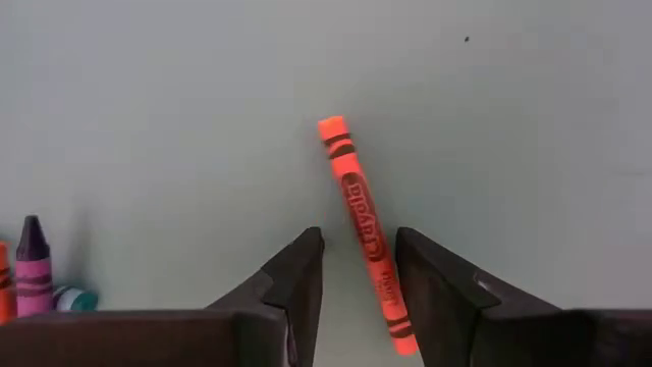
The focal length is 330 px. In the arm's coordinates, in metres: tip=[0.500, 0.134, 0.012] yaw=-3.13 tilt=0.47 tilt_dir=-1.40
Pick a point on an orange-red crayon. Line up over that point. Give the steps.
Orange-red crayon: at (364, 224)
Spot straight below the gripper: (359, 244)
Offset right in the picture ≈ 0.002 m
Offset up in the picture ≈ 0.007 m
Picture right, in the arm's axes = (cos(yaw), sin(yaw)) = (cos(-3.13), sin(-3.13)) = (-1.000, -0.012)
Picture up, in the arm's axes = (-sin(yaw), cos(yaw)) = (0.012, -1.000)
Move = offset right * picture right + offset up * picture up = 0.002 * (-1.000, -0.012) + 0.007 * (0.012, -1.000) = (-0.002, -0.007) m
New position = tip + move = (0.500, 0.134) + (-0.002, -0.007) = (0.498, 0.127) m
Distance to move = sqrt((-0.002)^2 + (-0.007)^2) = 0.007 m
Lined up to begin with (within 0.02 m)? 0.007 < 0.02, so yes
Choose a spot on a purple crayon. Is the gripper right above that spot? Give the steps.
Purple crayon: at (33, 267)
Spot straight below the gripper: (359, 244)
Offset right in the picture ≈ -0.100 m
Offset up in the picture ≈ -0.006 m
Picture right, in the arm's axes = (cos(yaw), sin(yaw)) = (cos(-3.13), sin(-3.13)) = (-1.000, -0.012)
Picture up, in the arm's axes = (-sin(yaw), cos(yaw)) = (0.012, -1.000)
Move = offset right * picture right + offset up * picture up = -0.100 * (-1.000, -0.012) + (-0.006) * (0.012, -1.000) = (0.100, 0.007) m
New position = tip + move = (0.500, 0.134) + (0.100, 0.007) = (0.600, 0.141) m
Distance to move = sqrt(0.100^2 + 0.007^2) = 0.100 m
Lined up (within 0.02 m)? 0.100 >= 0.02, so no
